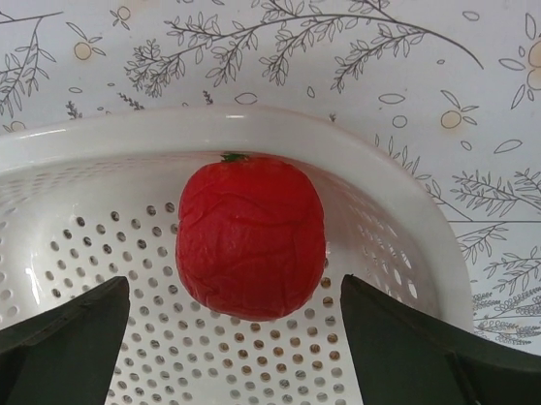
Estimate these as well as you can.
> How far from the tips of my gripper is the white basket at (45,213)?
a) 8.1 inches
b) 5.0 inches
b) 5.0 inches
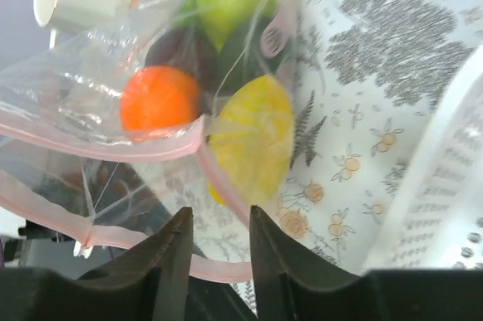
> How far from the tips of my gripper is the white basket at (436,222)?
a) 3.5 inches
b) 6.6 inches
b) 6.6 inches
